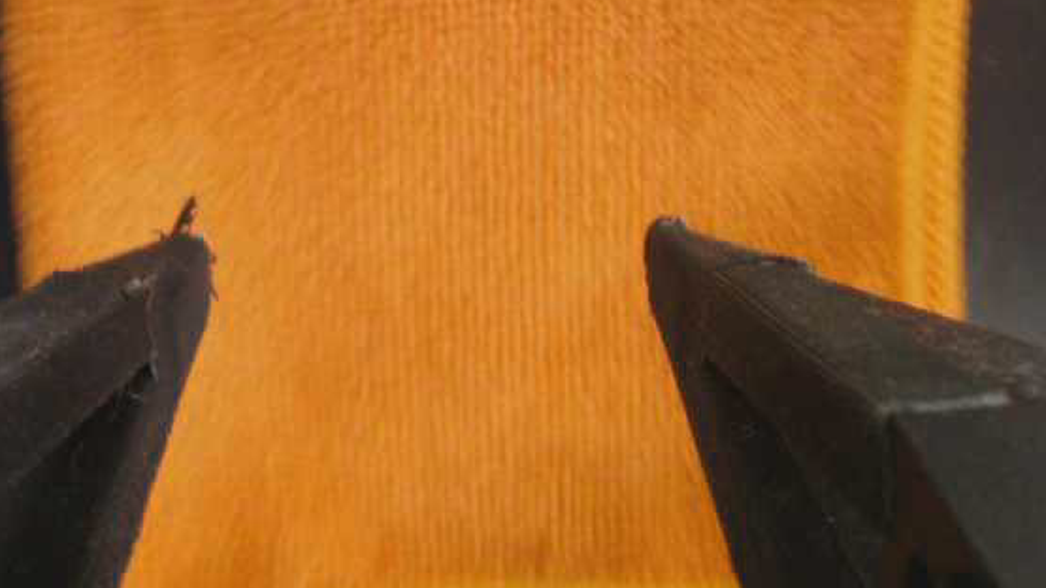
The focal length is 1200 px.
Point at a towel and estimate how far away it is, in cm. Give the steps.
Location: (457, 42)
Endpoints: (17, 188), (960, 188)
Size in pixels = 960 - 17 = 943 px
True size ≈ 15.4 cm
Distance from the camera = focal length * true size / size in pixels = 1200 * 15.4 / 943 = 19.6 cm
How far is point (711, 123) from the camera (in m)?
0.191
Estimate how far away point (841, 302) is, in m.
0.112
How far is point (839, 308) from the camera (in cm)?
11.1
